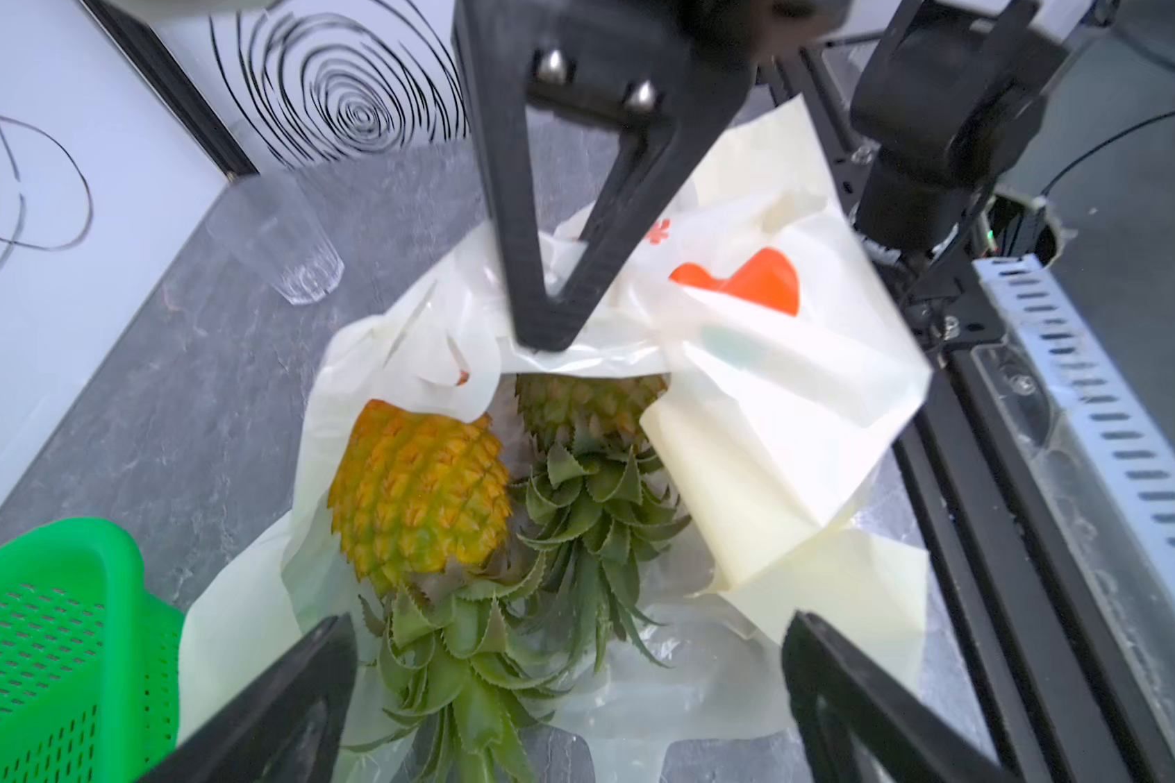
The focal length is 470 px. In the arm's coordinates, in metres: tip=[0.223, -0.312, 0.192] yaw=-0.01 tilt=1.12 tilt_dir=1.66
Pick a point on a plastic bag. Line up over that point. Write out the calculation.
Plastic bag: pixel (771, 397)
Where the gripper would land: (638, 700)
Gap right in the image ≈ 0.056 m
Gap up in the image ≈ 0.060 m
Image right, in the arm's axes = (cos(yaw), sin(yaw)) = (cos(-0.01), sin(-0.01)) = (1.000, -0.010)
Image up, in the arm's axes = (-sin(yaw), cos(yaw)) = (0.010, 1.000)
Move = gap right × image right + gap up × image up = 0.056 × (1.000, -0.010) + 0.060 × (0.010, 1.000) = (0.057, 0.059) m
Goal = tip + move = (0.223, -0.312) + (0.057, 0.059) = (0.280, -0.253) m
Distance to move = √(0.057² + 0.059²) = 0.082 m
Lined up before the move (within 0.02 m)? 0.082 ≥ 0.02, so no
